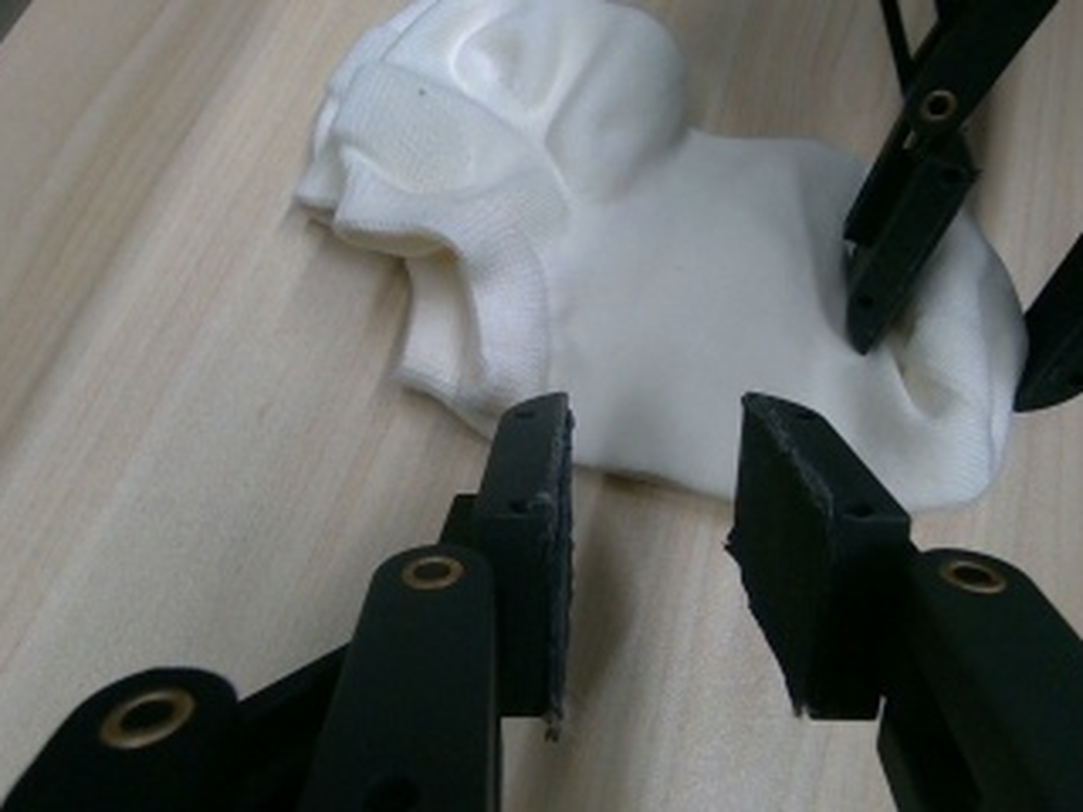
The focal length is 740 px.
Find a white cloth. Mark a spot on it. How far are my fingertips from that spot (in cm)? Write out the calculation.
Where the fingertips would meet: pixel (654, 455), depth ~ 11.4 cm
White cloth: pixel (621, 245), depth ~ 14.5 cm
Ahead = object depth - fingertip depth = 14.5 - 11.4 = 3.1 cm
Right of the fingertips ~ -0.4 cm
Down from the fingertips ~ -3.9 cm
Straight-line distance = sqrt(ahead**2 + right**2 + down**2) = sqrt(3.1**2 + (-0.4)**2 + (-3.9)**2) = 5.0 cm
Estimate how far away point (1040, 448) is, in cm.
15.9
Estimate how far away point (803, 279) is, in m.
0.148
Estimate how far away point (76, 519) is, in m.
0.125
